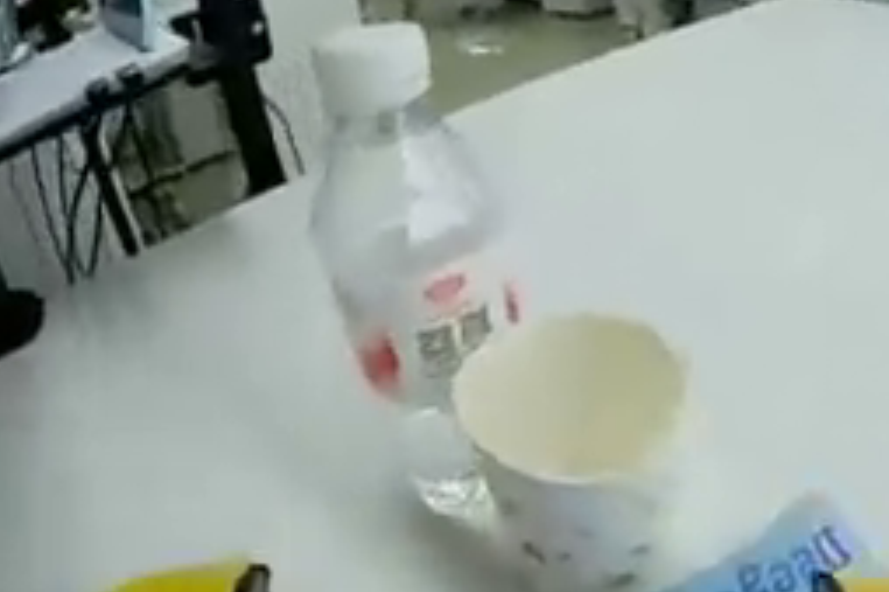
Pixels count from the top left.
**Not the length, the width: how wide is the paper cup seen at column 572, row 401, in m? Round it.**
about 0.05 m

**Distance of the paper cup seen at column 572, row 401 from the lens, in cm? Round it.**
about 21 cm

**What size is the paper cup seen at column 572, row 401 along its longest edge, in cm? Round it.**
about 9 cm

